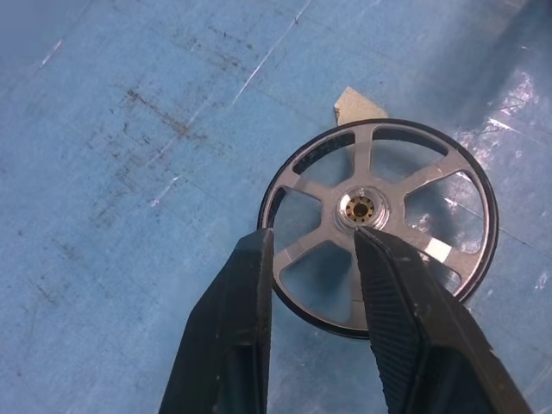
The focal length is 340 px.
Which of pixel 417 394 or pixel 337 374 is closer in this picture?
pixel 417 394

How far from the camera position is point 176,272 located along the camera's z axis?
16.6 centimetres

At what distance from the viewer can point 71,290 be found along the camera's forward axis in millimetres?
177

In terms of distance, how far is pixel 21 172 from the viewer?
199 millimetres

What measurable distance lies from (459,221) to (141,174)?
15.6 centimetres

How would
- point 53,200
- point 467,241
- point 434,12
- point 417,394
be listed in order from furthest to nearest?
point 53,200
point 434,12
point 467,241
point 417,394

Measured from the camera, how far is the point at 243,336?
2.31 inches

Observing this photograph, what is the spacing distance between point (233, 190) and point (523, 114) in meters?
0.133

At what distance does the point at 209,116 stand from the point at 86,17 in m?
0.116

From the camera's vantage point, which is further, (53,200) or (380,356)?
(53,200)

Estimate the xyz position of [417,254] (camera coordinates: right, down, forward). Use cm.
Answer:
(3.1, 1.0, 7.5)

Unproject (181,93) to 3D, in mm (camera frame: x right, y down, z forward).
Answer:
(-52, -64, 186)

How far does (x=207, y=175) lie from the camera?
172mm

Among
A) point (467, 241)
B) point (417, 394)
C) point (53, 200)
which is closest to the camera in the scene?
point (417, 394)

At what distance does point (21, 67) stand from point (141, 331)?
0.187 metres

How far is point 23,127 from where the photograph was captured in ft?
0.676

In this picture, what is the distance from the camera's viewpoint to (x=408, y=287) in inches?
2.61

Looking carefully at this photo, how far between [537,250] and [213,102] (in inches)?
6.40

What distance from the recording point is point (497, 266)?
0.137 m

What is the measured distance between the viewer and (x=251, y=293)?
2.64 inches

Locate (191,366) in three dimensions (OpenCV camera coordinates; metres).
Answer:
(-0.014, 0.026, 0.057)

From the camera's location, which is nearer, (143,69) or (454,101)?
(454,101)

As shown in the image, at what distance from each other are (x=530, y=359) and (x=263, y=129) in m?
0.148
